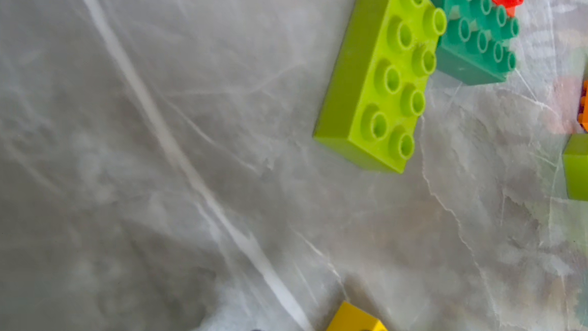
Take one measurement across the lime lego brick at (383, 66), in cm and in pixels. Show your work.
Physical span ≈ 3.6 cm
Opposite edges: (340, 53), (427, 81)
Span in pixels = √((427 − 340)² + (81 − 53)²) = 91 px
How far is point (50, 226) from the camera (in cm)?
7.8
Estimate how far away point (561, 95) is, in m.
0.29
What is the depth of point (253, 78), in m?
0.11
